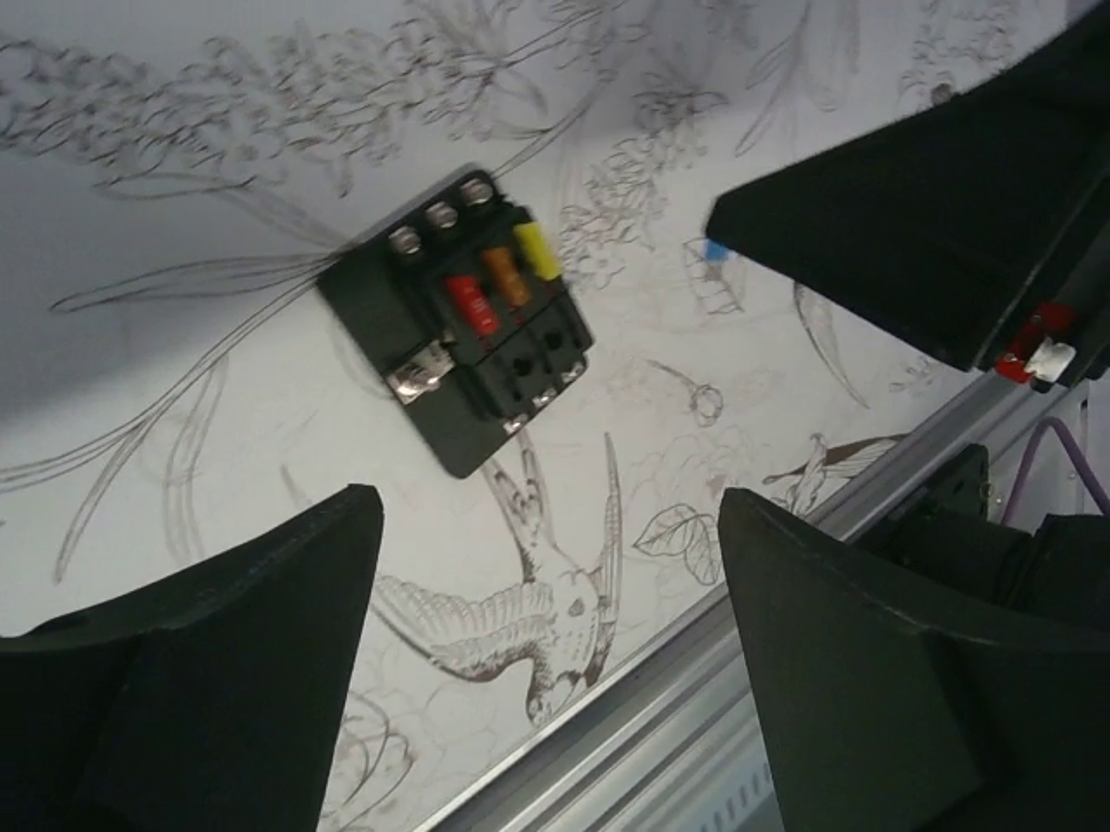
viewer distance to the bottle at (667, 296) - Not visible
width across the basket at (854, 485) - No basket in this image
distance camera to the fuse box at (460, 330) - 214 mm
